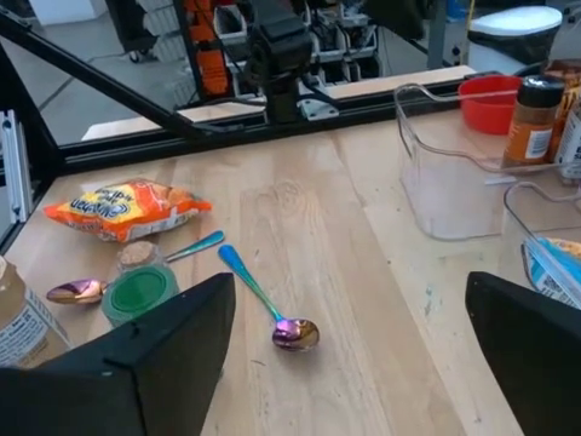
How much more distant from the viewpoint is the orange snack bag at pixel (130, 210) than pixel (30, 299) in mm? Leave out the unit. Answer: 125
Which would the camera see as farther away: pixel (355, 191) or pixel (444, 259)? Answer: pixel (355, 191)
What is the direct line distance between the orange snack bag at pixel (130, 210) and pixel (444, 259) in mm? Leave out the unit. Answer: 319
Is pixel (213, 175) farther from the camera than pixel (153, 19), or is it the other way around? Answer: pixel (153, 19)
If I'm looking through this camera, how far away is pixel (171, 330) in mm? Leave out the unit. Answer: 71
Can you tell how far pixel (257, 252) is from the camera in mm? Leave out the unit. Answer: 411
Compute the norm of the vector from pixel (213, 175) to pixel (30, 299). [mm] Leave out the unit. Answer: 299
